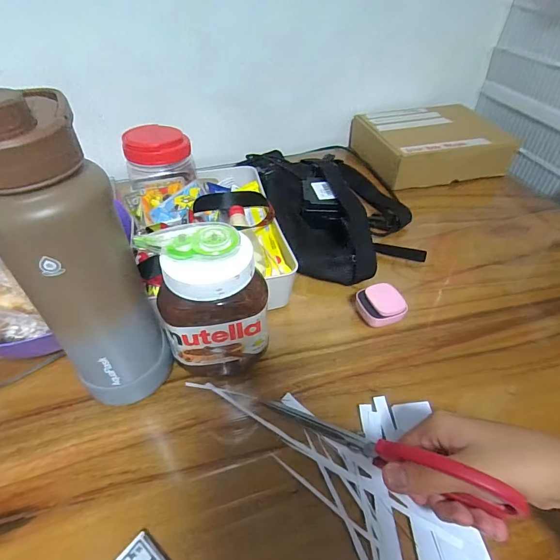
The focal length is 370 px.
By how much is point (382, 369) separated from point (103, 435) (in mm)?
311

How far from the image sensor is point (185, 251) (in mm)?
330

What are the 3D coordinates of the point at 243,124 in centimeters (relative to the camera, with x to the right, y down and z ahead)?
(-7.0, -29.8, 71.3)

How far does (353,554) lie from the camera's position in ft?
1.013

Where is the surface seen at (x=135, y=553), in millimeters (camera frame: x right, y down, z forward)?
(-118, 224, 305)

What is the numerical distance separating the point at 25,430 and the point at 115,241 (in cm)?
24.7

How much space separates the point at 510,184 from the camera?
2.456ft

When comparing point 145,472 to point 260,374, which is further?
point 260,374

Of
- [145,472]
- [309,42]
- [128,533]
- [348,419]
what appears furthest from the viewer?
[309,42]

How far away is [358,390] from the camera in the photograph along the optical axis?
420 mm

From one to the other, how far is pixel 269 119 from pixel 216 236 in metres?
0.480

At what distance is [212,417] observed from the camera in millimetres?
396

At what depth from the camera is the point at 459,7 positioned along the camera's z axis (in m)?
0.733

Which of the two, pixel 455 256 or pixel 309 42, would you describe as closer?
pixel 455 256

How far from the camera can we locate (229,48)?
26.15 inches

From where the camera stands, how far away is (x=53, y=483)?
1.143 feet

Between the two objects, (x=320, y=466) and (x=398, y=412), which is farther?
(x=398, y=412)

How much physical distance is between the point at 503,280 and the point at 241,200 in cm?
40.4

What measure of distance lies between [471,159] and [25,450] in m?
0.846

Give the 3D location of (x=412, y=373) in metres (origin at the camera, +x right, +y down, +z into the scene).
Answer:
(0.154, 0.108, 0.432)

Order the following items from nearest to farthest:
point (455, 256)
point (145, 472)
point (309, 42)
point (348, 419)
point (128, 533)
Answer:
point (128, 533) → point (145, 472) → point (348, 419) → point (455, 256) → point (309, 42)

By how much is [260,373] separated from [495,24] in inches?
34.40

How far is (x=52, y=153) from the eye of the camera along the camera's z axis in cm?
23.5
